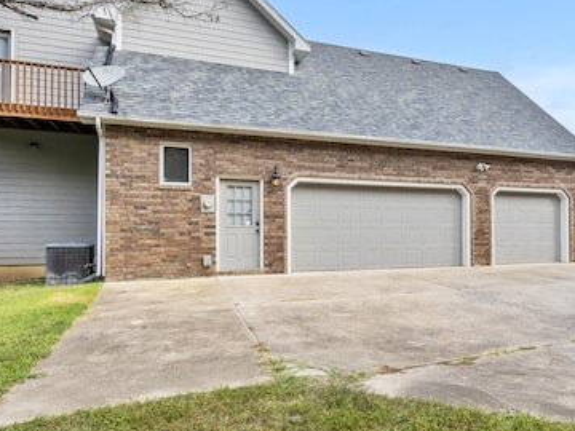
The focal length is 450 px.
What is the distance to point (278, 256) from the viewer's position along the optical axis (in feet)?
32.7

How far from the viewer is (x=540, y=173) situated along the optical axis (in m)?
11.4

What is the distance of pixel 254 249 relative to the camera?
994cm

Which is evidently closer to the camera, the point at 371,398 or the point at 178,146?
the point at 371,398

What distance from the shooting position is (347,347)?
4.24 m

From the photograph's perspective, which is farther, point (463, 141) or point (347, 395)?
point (463, 141)

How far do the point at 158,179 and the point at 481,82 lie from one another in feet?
35.5

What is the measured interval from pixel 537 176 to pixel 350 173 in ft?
18.1

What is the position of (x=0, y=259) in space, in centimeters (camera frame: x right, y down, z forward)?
(-610, 95, 1130)

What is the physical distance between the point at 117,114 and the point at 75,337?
5300 millimetres

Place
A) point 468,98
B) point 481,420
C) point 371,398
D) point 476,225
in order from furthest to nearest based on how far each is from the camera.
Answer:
point 468,98 → point 476,225 → point 371,398 → point 481,420

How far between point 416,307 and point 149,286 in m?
4.77

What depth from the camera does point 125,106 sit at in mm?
9406

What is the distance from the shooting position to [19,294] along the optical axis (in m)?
7.97

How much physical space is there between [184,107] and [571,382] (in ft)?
28.3

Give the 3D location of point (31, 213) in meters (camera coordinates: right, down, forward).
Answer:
(-5.59, -0.07, 11.45)

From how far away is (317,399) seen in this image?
2886 mm

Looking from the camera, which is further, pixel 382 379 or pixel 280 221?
pixel 280 221

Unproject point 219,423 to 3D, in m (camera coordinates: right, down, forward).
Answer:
(-0.35, 1.16, 2.65)

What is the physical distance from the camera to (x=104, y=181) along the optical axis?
9276 millimetres

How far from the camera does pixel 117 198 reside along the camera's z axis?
9.29 m

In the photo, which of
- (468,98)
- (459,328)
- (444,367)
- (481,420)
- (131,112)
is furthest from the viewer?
(468,98)

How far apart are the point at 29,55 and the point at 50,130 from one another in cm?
181
